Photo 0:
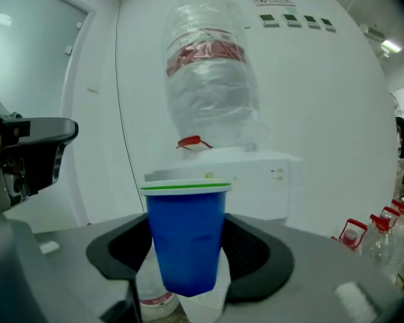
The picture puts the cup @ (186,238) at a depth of 8.0 centimetres.
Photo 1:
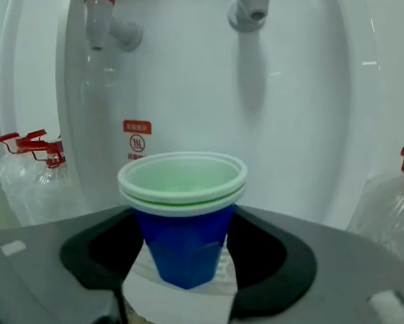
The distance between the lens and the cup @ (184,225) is 7.3 centimetres.
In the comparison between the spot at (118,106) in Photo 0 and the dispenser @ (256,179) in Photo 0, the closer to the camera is the dispenser @ (256,179) in Photo 0.
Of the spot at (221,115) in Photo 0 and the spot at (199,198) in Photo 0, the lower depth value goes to the spot at (199,198) in Photo 0.
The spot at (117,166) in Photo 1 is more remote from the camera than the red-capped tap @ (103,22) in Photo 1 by 10.0 centimetres.
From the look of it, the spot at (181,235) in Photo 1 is 7.6 centimetres from the camera.
